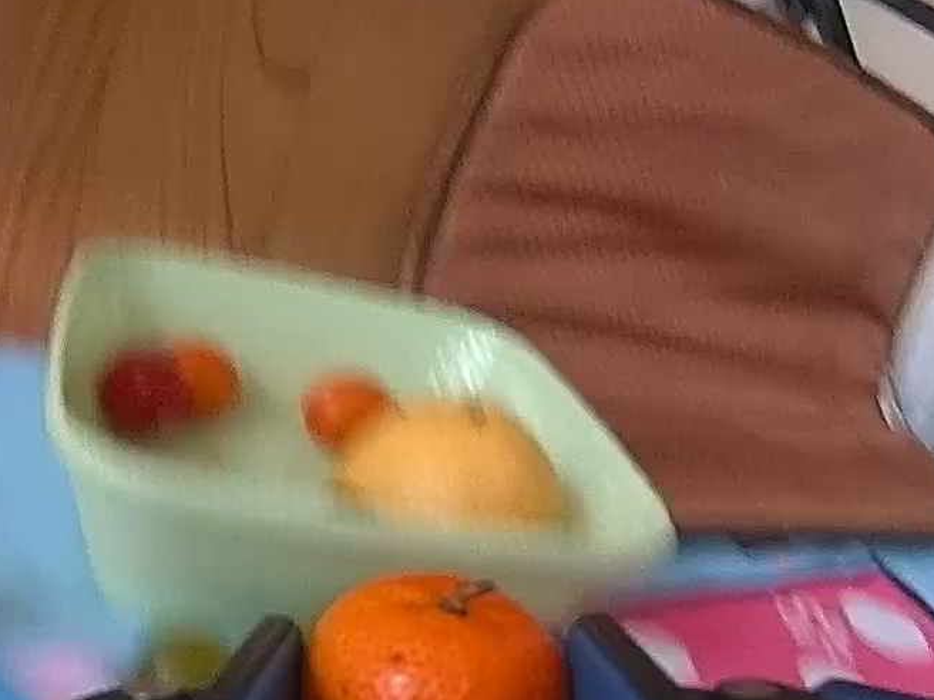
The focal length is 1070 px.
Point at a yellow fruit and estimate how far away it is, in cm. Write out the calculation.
Position in the image: (427, 460)
Endpoints: (343, 456), (552, 464)
Size in the image = sqrt((552 - 343)**2 + (464 - 456)**2) = 209 px
Physical size ~ 6.1 cm
Distance from the camera = focal length * physical size / size in the image = 1070 * 6.1 / 209 = 31.2 cm
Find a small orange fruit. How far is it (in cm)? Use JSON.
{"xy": [436, 692], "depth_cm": 14.0}
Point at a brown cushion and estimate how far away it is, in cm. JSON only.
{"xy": [681, 197], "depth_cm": 55.0}
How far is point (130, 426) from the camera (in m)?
0.344
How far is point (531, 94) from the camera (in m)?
0.490
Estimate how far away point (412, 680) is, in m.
0.141
